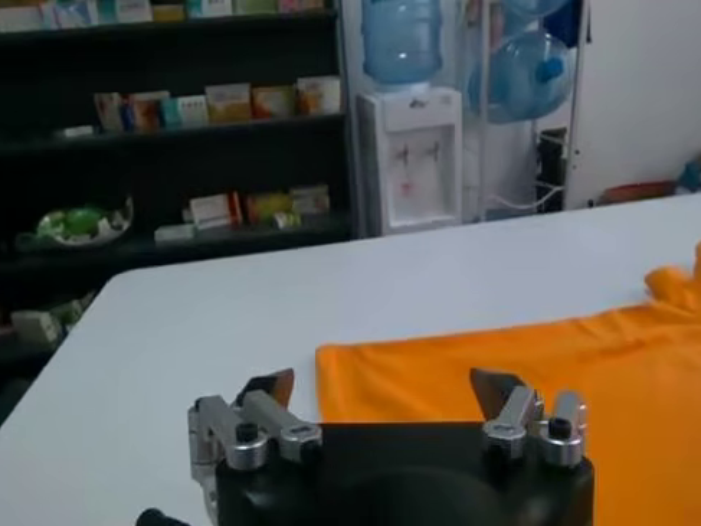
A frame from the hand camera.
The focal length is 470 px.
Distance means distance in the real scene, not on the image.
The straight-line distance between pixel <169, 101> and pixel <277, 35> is 45 cm.
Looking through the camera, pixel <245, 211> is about 189 cm away.
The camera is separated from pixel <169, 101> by 167 cm.
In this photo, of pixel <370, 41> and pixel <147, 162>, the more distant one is pixel <147, 162>.
